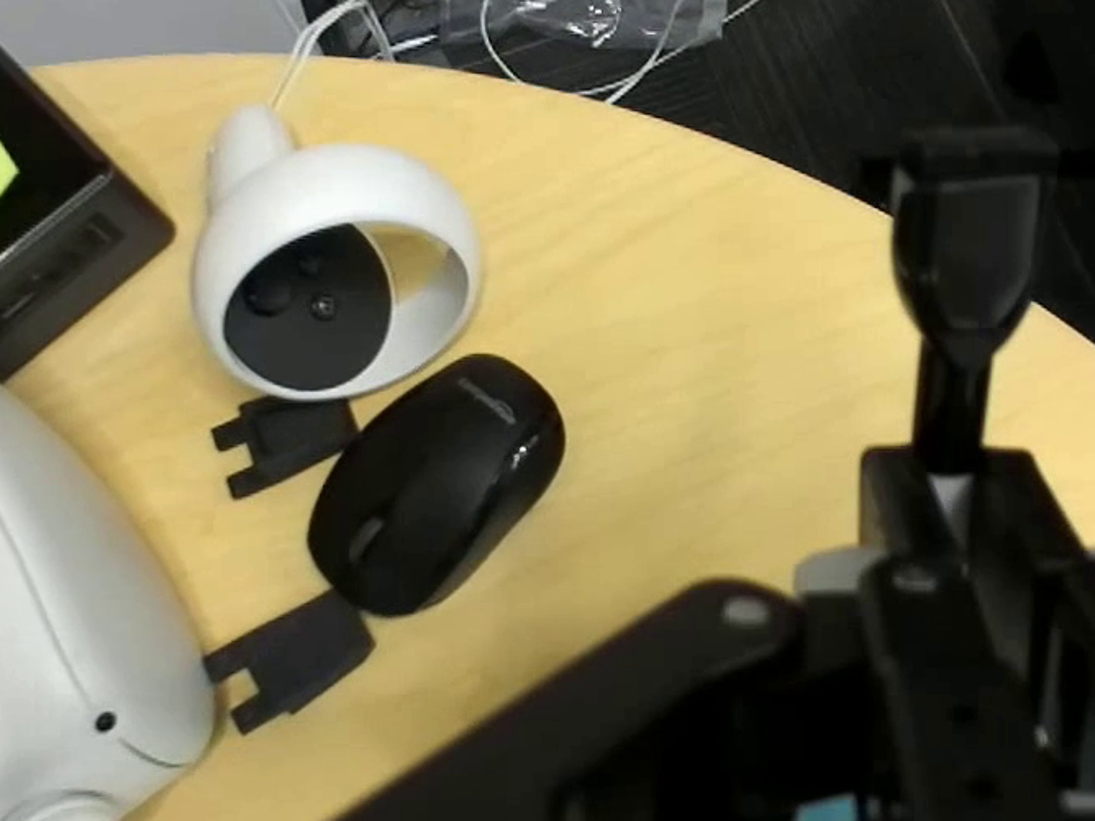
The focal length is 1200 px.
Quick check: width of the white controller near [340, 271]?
Close to 9.2 cm.

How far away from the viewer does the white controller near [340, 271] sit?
That's 42.2 cm.

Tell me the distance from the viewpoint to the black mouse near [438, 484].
About 38.7 cm.

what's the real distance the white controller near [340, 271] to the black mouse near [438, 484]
Around 9.1 cm, point to point.

